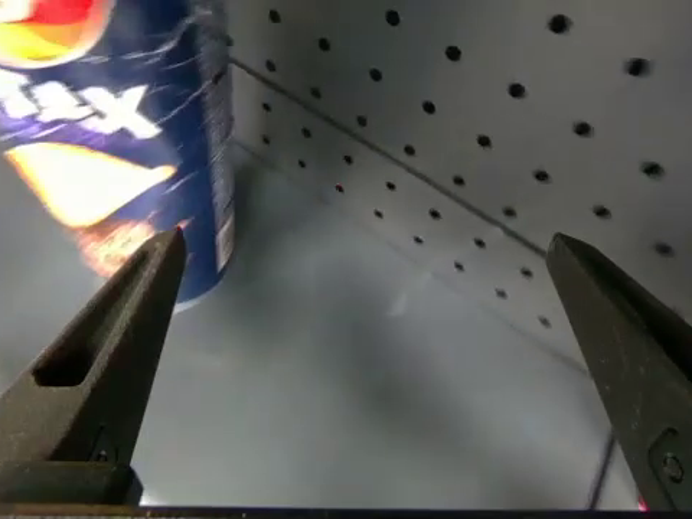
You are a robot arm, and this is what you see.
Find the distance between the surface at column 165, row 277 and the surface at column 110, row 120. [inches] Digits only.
2.6
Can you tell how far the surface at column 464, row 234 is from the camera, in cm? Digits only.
22.7
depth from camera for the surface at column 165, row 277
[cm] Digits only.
10.6
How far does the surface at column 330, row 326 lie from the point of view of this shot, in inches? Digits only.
9.6
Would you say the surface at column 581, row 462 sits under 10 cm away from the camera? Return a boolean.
false
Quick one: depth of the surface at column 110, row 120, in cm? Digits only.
14.1
